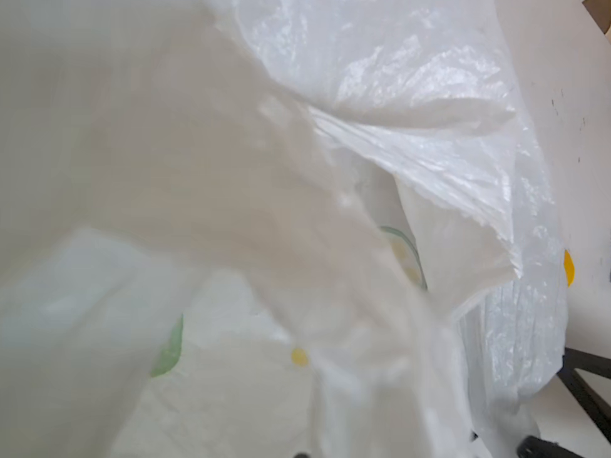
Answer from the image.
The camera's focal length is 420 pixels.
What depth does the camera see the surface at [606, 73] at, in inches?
24.9 in.
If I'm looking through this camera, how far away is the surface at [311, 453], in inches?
Somewhere near 4.2 in.
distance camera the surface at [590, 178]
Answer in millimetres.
About 540 mm from the camera.
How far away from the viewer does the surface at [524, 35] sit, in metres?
Approximately 0.487 m.
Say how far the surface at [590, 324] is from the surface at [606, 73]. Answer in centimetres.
Looks like 42.1 cm.
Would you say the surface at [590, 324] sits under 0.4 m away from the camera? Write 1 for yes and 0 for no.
0
